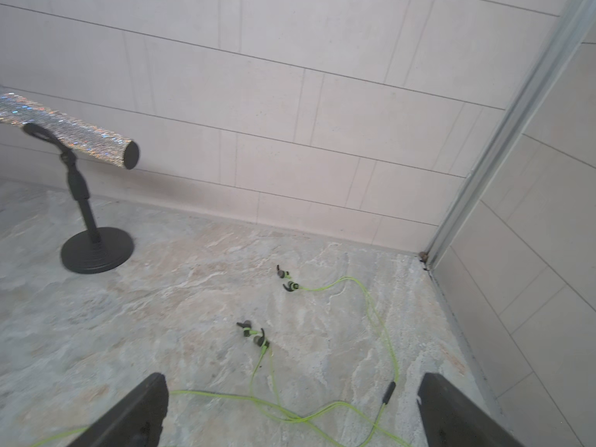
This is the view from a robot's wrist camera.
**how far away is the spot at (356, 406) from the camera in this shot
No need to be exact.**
Approx. 35cm.

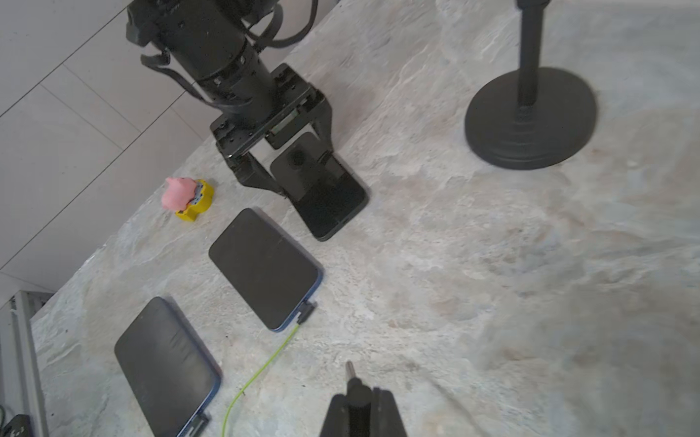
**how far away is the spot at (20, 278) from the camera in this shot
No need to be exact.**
Approx. 53cm.

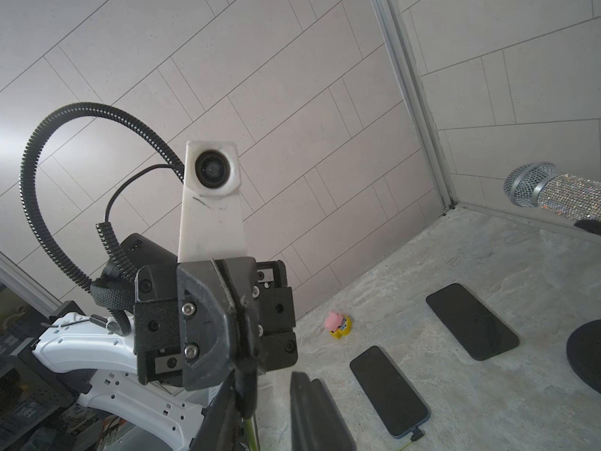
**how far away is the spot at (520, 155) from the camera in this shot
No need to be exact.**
Approx. 57cm.

